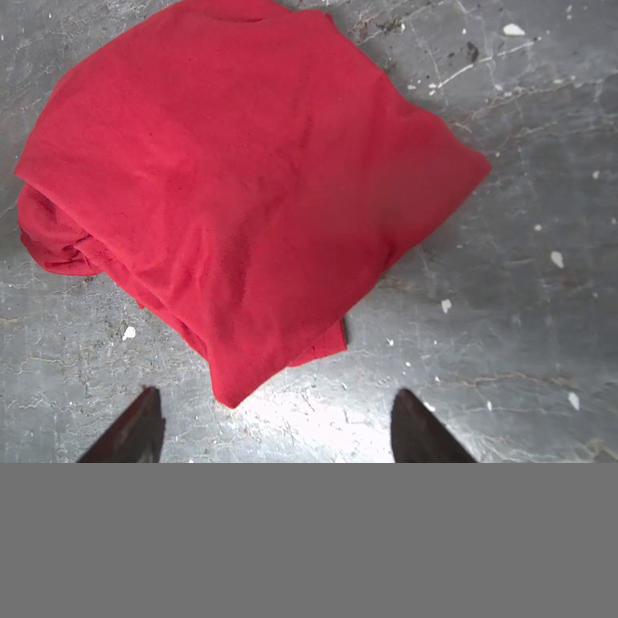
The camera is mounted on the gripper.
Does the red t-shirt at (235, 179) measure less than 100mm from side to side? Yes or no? no
